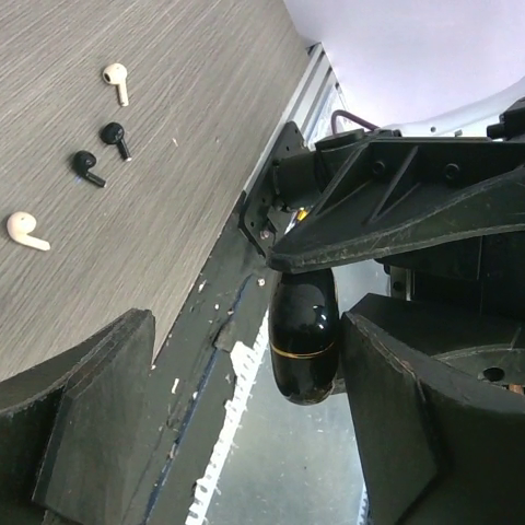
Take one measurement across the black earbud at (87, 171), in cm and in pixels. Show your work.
Actual span ≈ 2.4 cm
Edges: (79, 151), (93, 183)
Span in the image = √((93 - 79)² + (183 - 151)²) = 35 px
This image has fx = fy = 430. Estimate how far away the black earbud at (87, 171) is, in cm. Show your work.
Distance = focal length · actual span / span in the image = 430 · 2.4 / 35 = 29.5 cm
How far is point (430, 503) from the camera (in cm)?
7.6
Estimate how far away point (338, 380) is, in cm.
14.4
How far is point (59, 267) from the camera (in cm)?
29.3
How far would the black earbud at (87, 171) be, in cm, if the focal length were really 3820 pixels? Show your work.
Distance = focal length · actual span / span in the image = 3820 · 2.4 / 35 = 261.9 cm
